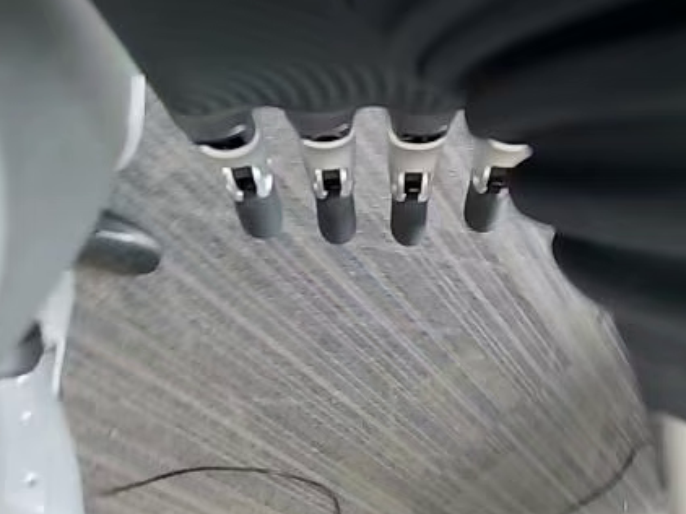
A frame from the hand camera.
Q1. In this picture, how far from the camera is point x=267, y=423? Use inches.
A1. 33.1 in.

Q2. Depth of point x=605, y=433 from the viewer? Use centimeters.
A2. Roughly 114.9 cm from the viewpoint.

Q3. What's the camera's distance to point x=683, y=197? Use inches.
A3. Point x=683, y=197 sits about 2.0 in away.

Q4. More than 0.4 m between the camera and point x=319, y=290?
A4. Yes

